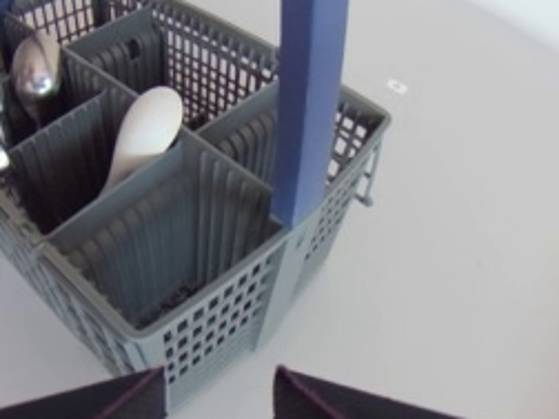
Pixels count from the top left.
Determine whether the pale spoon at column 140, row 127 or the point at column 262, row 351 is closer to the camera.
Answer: pale spoon at column 140, row 127
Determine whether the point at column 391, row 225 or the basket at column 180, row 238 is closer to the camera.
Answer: basket at column 180, row 238
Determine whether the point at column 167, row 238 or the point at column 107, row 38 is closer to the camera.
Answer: point at column 167, row 238
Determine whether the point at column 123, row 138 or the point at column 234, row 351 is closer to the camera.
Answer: point at column 123, row 138
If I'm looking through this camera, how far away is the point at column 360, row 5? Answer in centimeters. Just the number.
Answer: 53.2
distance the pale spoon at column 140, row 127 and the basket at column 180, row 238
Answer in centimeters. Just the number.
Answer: 5.9
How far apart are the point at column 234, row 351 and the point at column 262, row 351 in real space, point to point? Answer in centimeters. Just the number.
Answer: 3.5
